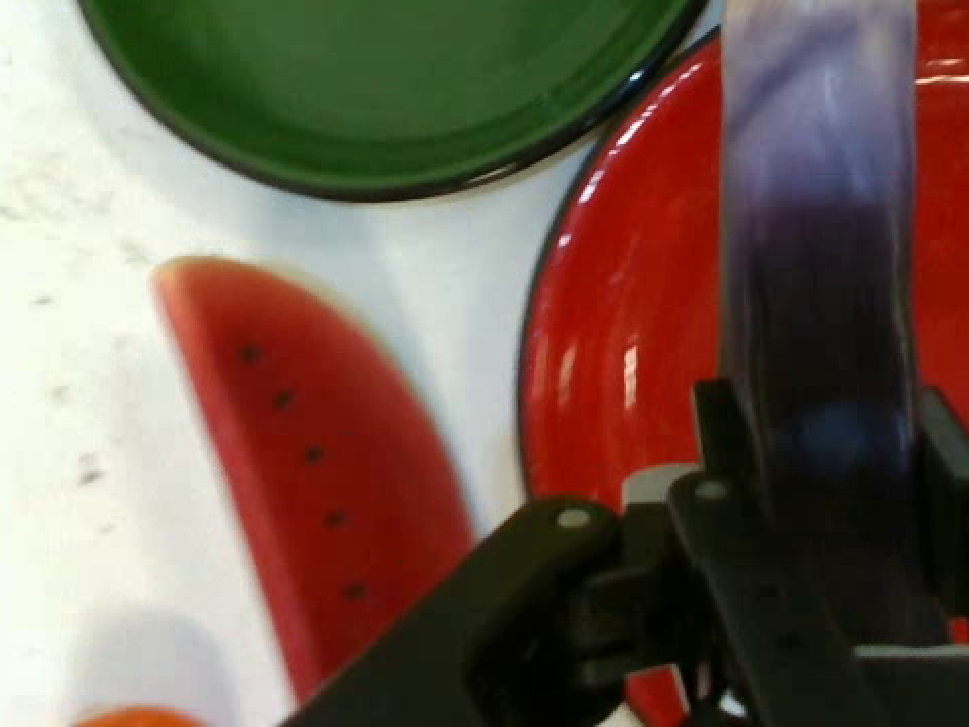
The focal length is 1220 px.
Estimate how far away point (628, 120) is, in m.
0.344
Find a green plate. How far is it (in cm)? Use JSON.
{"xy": [254, 35], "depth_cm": 40.6}
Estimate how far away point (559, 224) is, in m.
0.346
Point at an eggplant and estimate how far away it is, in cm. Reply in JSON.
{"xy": [823, 159], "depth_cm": 15.5}
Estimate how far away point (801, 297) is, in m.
0.156
